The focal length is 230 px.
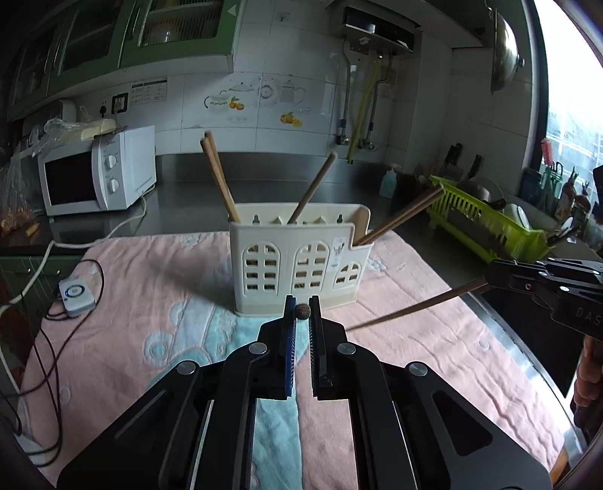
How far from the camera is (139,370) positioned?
0.638ft

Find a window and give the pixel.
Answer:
(573, 124)

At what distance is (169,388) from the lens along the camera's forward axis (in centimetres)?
5.4

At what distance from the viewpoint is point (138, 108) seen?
0.672 metres

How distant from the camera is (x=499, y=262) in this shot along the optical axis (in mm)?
127

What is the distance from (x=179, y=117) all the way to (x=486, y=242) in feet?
3.916

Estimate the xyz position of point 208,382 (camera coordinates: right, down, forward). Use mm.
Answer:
(-33, 48, 66)

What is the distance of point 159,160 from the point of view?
81.6cm

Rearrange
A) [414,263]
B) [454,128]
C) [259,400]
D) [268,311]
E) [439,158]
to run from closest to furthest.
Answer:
[259,400], [268,311], [414,263], [454,128], [439,158]

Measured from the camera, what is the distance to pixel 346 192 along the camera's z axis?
38.64 inches

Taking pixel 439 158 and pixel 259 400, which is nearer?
pixel 259 400

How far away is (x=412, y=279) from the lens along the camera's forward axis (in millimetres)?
435

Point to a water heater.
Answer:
(381, 29)

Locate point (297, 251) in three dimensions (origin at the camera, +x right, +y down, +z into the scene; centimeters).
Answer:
(-0.7, 1.0, 27.5)

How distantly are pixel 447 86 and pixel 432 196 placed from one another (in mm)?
1074

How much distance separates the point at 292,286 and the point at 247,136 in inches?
32.31

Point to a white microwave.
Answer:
(94, 173)

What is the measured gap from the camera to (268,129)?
907 millimetres

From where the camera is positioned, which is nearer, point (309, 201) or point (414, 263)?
point (414, 263)

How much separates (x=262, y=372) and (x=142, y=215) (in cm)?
67.4
